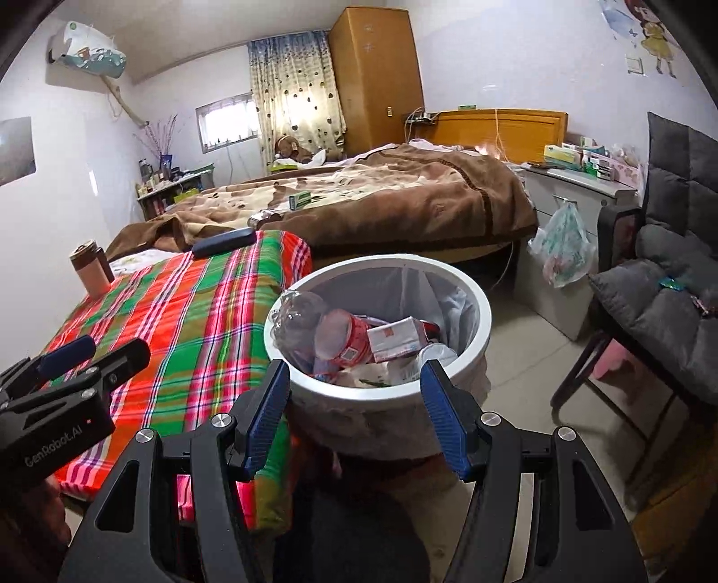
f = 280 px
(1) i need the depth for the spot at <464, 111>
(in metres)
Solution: 1.37 m
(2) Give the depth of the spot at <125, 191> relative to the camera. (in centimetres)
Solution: 169 cm
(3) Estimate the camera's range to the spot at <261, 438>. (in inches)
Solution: 3 in
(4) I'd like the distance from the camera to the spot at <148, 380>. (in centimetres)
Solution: 23 cm
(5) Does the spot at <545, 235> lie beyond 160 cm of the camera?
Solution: no
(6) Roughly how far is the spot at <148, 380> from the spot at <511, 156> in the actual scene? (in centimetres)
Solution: 160 cm
